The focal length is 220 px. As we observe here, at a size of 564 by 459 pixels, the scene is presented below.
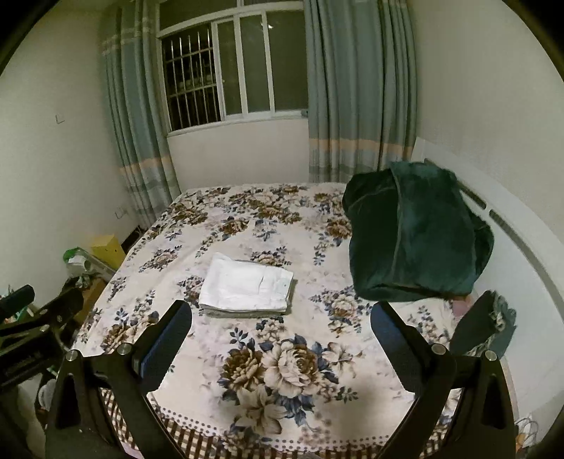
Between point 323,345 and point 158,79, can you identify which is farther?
point 158,79

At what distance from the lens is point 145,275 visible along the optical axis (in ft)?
3.24

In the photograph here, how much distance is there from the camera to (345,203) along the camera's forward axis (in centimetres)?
121.0

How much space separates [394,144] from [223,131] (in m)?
1.53

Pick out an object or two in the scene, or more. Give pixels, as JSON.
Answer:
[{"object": "white headboard", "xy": [529, 254]}]

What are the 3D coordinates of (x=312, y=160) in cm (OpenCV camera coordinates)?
(27.2, -66.4, 176.9)

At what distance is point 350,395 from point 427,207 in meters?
0.80

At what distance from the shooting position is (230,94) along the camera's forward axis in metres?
1.71

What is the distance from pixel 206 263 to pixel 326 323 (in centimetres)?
63.5

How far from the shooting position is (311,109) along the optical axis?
1501 millimetres

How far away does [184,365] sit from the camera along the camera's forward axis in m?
0.61

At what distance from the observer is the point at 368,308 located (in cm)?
77.3

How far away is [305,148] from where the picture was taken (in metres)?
1.77

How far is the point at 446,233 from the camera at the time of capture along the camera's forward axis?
712 mm

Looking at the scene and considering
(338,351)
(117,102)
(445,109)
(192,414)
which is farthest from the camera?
(117,102)

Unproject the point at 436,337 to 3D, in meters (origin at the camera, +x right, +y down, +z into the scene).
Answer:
(0.618, 0.388, 0.628)

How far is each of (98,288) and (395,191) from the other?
2218 mm

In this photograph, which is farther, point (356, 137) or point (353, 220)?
point (356, 137)
